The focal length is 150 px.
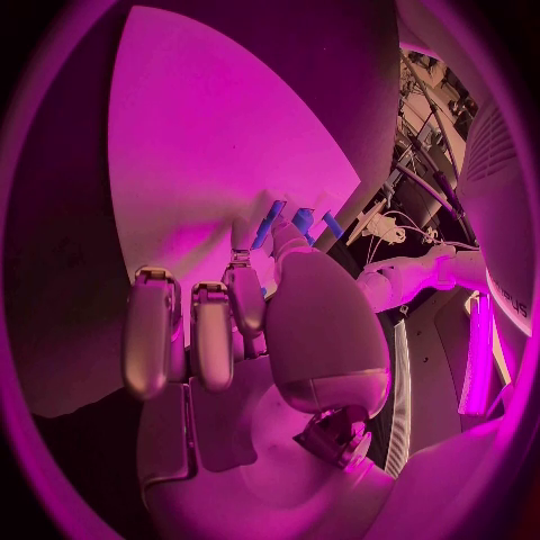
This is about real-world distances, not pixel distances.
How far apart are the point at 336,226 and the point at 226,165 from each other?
0.721 ft

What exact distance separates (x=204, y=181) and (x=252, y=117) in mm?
44

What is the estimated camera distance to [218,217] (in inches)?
4.57

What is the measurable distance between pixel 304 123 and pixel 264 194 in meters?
0.06

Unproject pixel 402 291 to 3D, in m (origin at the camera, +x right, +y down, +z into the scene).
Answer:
(0.374, 0.050, 0.314)

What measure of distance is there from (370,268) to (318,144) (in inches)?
14.65

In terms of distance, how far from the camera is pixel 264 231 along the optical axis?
0.15 metres

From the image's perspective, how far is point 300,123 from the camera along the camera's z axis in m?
0.09

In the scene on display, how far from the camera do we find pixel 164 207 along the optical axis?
0.08 meters

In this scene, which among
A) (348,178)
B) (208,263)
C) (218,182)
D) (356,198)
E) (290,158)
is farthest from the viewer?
(356,198)

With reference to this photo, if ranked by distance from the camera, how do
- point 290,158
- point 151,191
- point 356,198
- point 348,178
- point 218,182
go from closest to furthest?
point 151,191, point 218,182, point 290,158, point 348,178, point 356,198

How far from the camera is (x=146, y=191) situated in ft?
0.21

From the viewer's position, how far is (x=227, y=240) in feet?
0.47

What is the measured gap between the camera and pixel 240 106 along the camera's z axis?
0.208ft

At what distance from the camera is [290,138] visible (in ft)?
0.33

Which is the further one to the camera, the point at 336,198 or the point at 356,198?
the point at 356,198

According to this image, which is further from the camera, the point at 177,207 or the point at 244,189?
the point at 244,189

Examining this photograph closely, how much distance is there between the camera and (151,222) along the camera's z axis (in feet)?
0.25

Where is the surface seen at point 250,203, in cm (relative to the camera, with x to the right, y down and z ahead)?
(-1.4, -4.7, 12.8)

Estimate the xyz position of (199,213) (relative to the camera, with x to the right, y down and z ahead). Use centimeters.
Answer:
(-4.8, -3.2, 10.0)

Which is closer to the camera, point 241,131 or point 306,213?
point 241,131

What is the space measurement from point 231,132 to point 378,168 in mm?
445

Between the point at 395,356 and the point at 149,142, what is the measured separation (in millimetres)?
3282
